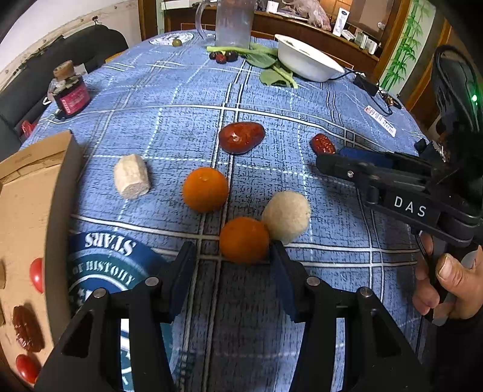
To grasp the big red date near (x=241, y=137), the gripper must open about 29mm.
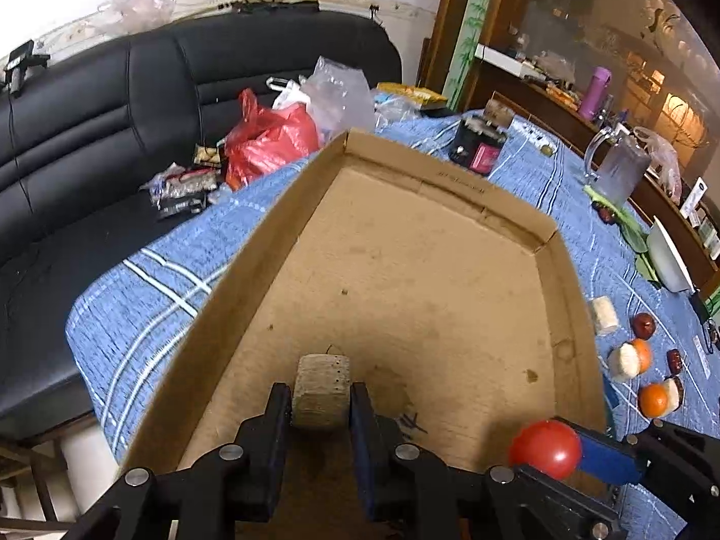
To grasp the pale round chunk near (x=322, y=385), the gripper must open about 20mm.
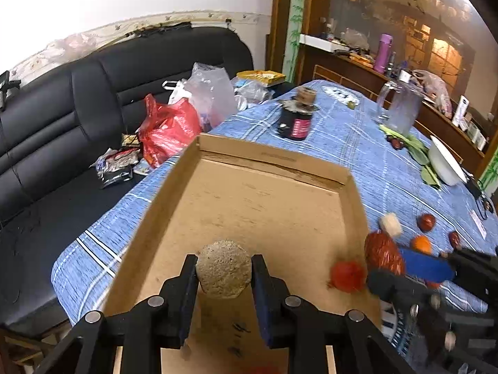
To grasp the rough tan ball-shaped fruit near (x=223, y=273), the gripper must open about 28mm.
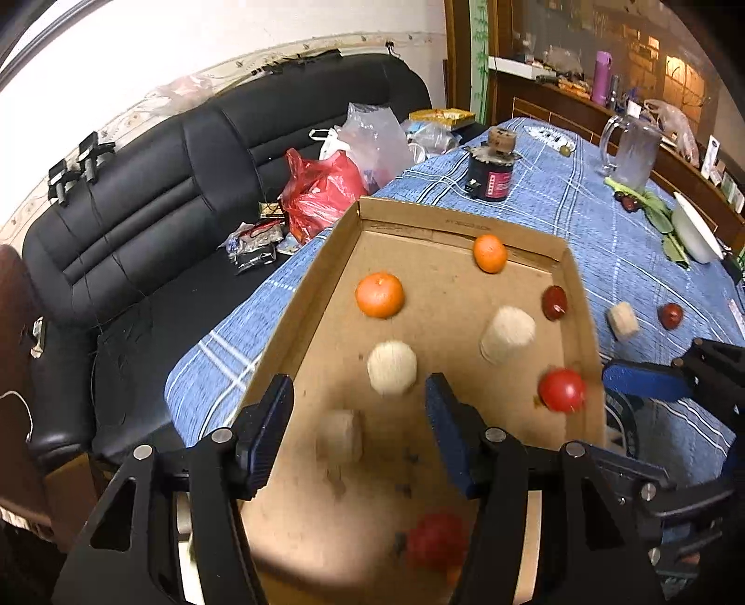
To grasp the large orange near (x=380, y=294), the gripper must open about 34mm.
